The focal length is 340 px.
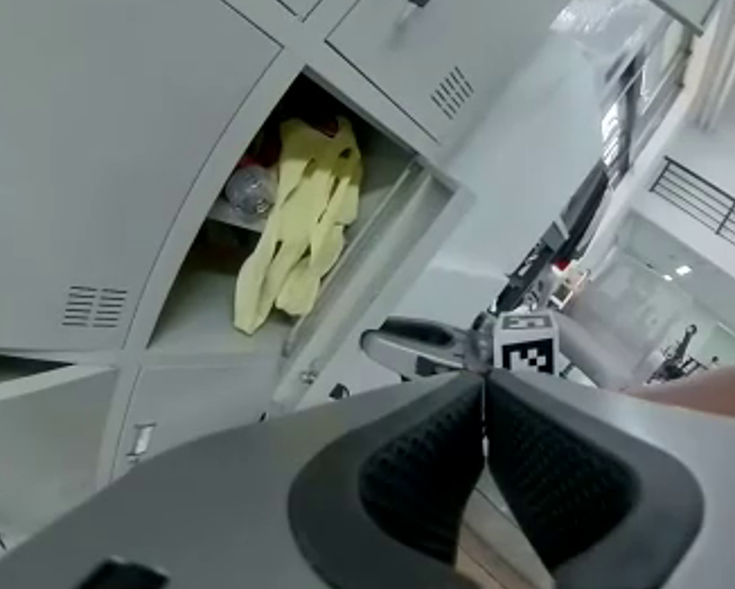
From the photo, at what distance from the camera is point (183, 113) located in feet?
0.951

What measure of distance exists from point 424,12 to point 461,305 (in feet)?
2.152

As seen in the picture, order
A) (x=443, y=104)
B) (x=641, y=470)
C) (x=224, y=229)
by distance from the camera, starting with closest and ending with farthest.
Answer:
(x=641, y=470), (x=443, y=104), (x=224, y=229)

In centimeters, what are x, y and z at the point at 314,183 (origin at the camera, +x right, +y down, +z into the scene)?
(-9.0, -17.1, 54.0)

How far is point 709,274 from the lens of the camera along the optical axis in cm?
362.5

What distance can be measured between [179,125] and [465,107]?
0.395 meters

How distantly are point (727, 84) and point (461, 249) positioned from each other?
213.54 inches

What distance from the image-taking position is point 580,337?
3.690 feet

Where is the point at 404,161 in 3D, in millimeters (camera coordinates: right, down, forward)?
(56, -229, 561)

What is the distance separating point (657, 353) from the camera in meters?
0.998

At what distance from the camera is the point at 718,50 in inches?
78.30

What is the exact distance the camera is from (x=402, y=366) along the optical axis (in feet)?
1.123

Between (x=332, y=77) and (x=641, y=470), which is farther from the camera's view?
(x=332, y=77)

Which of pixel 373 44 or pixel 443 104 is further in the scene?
pixel 443 104

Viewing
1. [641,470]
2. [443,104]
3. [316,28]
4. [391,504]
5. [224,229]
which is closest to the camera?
[641,470]

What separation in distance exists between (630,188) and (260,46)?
5.349 metres

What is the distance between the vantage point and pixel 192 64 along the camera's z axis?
0.259m

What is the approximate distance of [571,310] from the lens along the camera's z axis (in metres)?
1.408

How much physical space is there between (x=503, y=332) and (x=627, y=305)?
1395 mm

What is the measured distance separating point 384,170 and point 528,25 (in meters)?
0.356

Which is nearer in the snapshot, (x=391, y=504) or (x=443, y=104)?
(x=391, y=504)

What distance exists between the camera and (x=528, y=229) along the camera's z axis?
81.9 cm

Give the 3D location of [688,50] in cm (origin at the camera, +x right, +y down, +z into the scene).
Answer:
(407.1, -312.6, 234.7)
